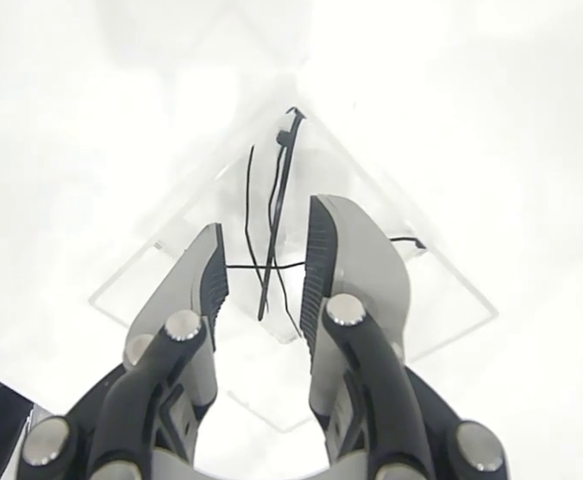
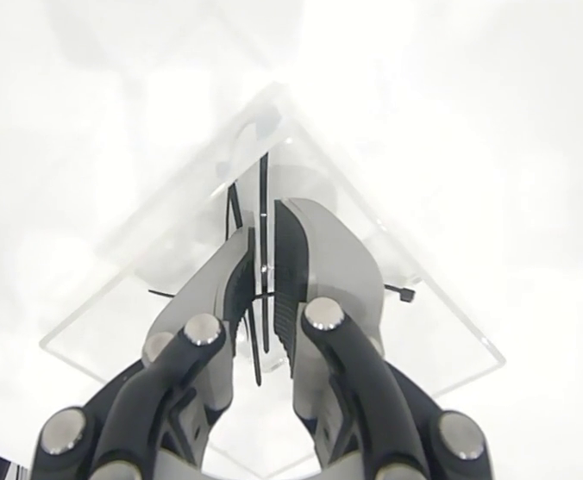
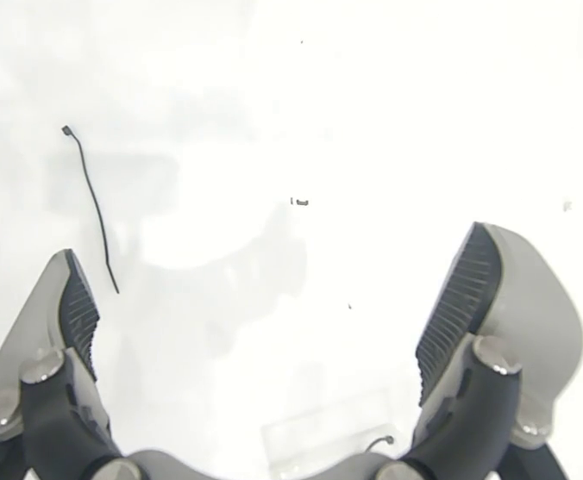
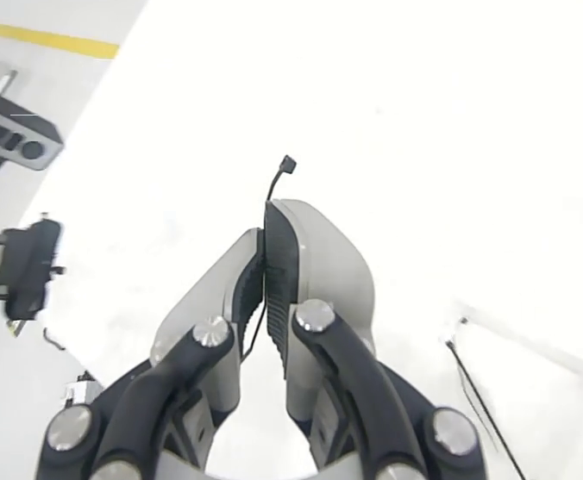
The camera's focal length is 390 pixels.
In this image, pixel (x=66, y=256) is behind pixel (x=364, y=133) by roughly 0.144 m.
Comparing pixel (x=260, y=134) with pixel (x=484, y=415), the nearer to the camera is pixel (x=484, y=415).
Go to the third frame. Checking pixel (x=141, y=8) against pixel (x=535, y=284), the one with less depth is pixel (x=535, y=284).
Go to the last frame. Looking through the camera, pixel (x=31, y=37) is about 2.461 m away.
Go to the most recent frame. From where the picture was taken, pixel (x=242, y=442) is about 0.363 m away.
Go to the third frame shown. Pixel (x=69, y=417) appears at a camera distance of 0.071 m.
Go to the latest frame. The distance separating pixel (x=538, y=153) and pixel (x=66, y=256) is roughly 0.591 m.
